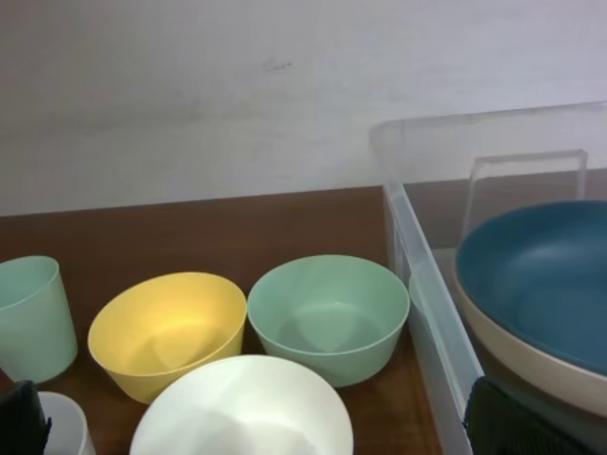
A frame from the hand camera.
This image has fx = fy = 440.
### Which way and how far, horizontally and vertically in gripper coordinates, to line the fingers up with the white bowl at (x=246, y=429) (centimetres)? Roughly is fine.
1 cm left, then 16 cm down

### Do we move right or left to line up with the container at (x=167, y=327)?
left

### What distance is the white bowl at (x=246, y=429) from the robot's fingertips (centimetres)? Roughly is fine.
21 cm

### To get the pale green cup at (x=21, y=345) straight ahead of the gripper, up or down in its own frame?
down

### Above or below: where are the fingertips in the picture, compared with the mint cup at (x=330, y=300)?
below

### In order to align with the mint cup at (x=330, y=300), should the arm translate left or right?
right

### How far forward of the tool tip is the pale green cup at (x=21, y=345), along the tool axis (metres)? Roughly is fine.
0.19 m

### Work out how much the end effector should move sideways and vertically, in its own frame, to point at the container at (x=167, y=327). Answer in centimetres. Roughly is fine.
8 cm left, then 16 cm down

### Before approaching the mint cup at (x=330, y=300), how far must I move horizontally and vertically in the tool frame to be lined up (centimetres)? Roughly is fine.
6 cm right, then 14 cm down

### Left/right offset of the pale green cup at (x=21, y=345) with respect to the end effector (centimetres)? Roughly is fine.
18 cm left

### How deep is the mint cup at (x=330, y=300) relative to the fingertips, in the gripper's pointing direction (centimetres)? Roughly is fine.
26 cm

